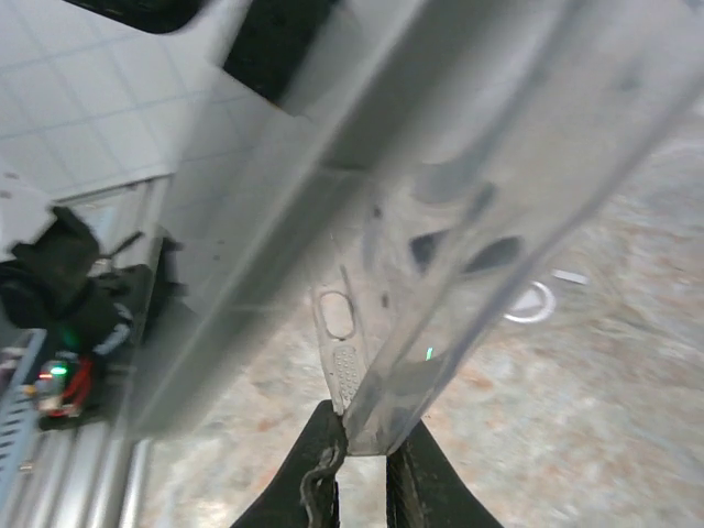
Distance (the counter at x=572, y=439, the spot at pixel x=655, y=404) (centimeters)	7.1
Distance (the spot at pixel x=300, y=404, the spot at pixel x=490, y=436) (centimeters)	15.4
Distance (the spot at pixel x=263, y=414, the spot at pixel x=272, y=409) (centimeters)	0.8
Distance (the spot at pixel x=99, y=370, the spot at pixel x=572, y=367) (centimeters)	43.2
